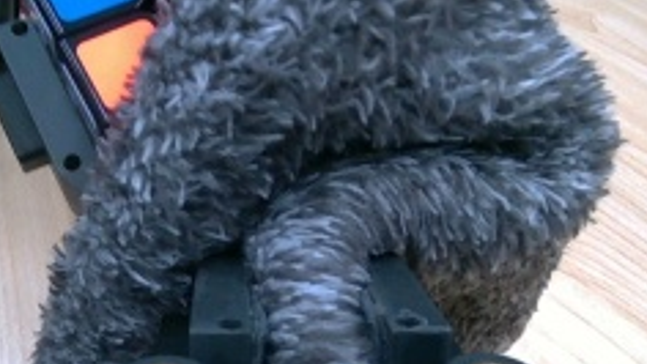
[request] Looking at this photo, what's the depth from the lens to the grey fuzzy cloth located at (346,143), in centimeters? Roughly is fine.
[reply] That's 9 centimeters.
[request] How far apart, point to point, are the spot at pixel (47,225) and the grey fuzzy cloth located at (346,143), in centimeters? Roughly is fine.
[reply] The distance is about 19 centimeters.
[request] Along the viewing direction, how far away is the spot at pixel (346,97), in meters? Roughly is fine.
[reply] Approximately 0.09 meters.
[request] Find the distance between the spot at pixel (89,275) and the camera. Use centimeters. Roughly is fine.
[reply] Approximately 8 centimeters.
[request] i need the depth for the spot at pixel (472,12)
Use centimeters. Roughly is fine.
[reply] 8 centimeters from the camera.
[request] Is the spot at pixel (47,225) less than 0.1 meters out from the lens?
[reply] no
